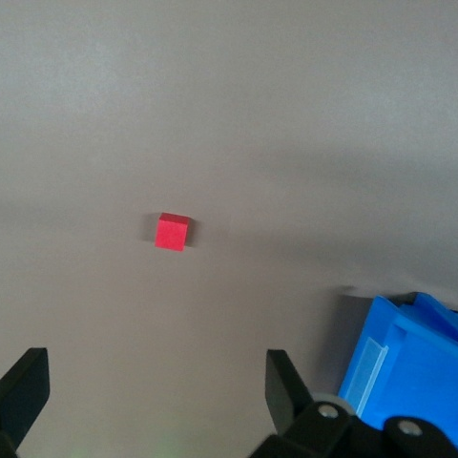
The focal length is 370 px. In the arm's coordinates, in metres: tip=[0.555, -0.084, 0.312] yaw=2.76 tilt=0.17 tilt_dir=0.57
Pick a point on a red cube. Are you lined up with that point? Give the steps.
Red cube: at (174, 232)
Spot straight below the gripper: (197, 225)
Offset right in the picture ~ -0.027 m
Offset up in the picture ~ -0.001 m
Picture right, in the arm's axes = (cos(yaw), sin(yaw)) = (cos(2.76), sin(2.76)) = (-0.928, 0.372)
Picture up, in the arm's axes = (-sin(yaw), cos(yaw)) = (-0.372, -0.928)
Move = offset right * picture right + offset up * picture up = -0.027 * (-0.928, 0.372) + (-0.001) * (-0.372, -0.928) = (0.025, -0.009) m
Target = tip + move = (0.555, -0.084) + (0.025, -0.009) = (0.580, -0.093) m
Distance to move = sqrt(0.025**2 + (-0.009)**2) = 0.027 m
Lined up (within 0.02 m)? 0.027 >= 0.02, so no
